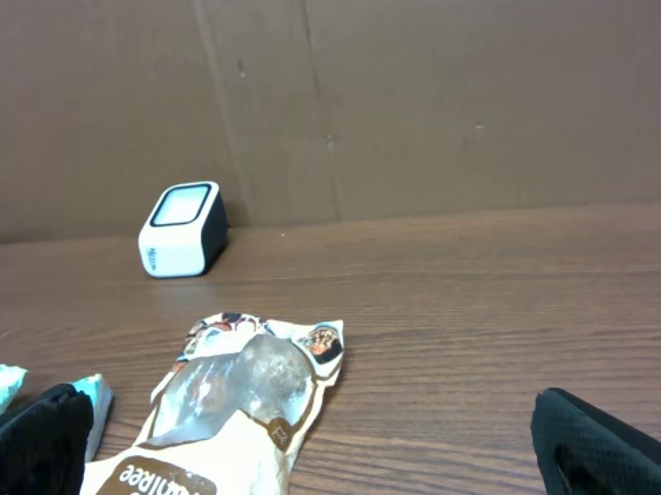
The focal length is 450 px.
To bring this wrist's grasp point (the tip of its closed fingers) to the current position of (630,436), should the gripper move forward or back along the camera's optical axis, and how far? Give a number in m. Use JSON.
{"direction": "back", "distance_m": 0.023}

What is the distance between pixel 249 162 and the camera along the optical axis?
2.126 ft

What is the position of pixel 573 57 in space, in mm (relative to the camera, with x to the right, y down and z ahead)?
(269, -211, 497)

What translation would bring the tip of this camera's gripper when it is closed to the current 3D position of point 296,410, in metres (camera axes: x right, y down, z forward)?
(-0.022, 0.082, 0.225)

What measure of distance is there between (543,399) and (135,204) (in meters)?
0.745

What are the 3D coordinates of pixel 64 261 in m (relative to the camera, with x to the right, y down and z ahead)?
(-0.421, 0.023, 0.692)

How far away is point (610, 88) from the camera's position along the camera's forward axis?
503mm

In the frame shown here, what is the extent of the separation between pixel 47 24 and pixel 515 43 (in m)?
0.630

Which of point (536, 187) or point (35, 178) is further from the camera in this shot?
point (35, 178)

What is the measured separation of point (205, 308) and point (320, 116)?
0.290 metres

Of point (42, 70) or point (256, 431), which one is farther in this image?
point (42, 70)

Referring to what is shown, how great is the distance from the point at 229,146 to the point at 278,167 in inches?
3.10

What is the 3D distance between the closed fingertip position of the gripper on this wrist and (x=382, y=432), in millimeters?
236

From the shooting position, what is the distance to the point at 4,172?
2.536ft

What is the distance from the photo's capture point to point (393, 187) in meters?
0.615

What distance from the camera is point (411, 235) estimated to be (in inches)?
22.52

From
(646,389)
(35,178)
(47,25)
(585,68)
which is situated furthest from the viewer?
(35,178)

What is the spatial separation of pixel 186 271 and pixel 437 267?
308mm

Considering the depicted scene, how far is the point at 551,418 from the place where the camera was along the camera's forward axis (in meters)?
0.089

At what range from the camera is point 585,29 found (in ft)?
1.582

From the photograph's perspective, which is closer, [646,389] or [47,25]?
[646,389]

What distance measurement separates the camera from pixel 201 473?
259 millimetres

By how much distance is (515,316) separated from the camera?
39.5cm

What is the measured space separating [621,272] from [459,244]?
16.4cm

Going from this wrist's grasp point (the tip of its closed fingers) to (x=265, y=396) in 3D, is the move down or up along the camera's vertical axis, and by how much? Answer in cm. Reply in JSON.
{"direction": "down", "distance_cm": 7.3}

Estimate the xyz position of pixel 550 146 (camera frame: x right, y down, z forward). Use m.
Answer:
(0.266, -0.123, 0.545)

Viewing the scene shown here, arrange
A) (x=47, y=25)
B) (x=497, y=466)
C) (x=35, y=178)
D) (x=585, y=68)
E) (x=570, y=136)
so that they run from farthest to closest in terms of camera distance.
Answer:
1. (x=35, y=178)
2. (x=47, y=25)
3. (x=570, y=136)
4. (x=585, y=68)
5. (x=497, y=466)
